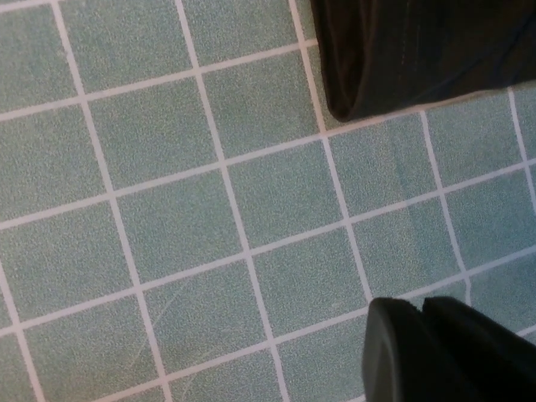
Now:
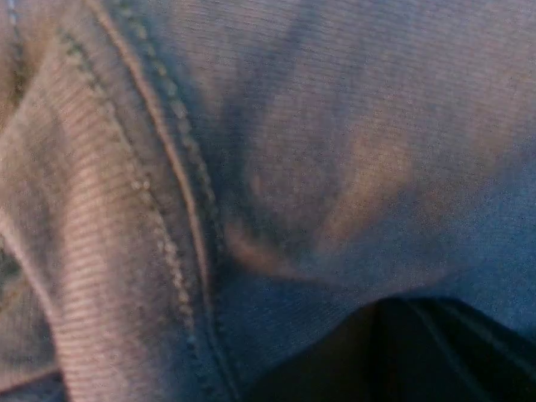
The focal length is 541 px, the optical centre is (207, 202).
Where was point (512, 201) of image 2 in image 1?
out of view
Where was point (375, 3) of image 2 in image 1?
out of view
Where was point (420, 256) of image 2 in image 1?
out of view
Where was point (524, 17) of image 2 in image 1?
out of view
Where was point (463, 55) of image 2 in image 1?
out of view
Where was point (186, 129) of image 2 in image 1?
out of view
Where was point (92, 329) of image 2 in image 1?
out of view
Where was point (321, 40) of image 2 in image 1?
out of view
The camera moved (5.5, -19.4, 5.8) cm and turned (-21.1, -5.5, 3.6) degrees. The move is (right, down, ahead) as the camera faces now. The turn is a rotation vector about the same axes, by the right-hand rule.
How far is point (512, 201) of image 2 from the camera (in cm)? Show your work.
Same point in image 1: out of view, so can't triangulate
Depth ≈ 8.9 cm
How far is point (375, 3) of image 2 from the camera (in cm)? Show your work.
Same point in image 1: out of view, so can't triangulate
Depth ≈ 8.3 cm
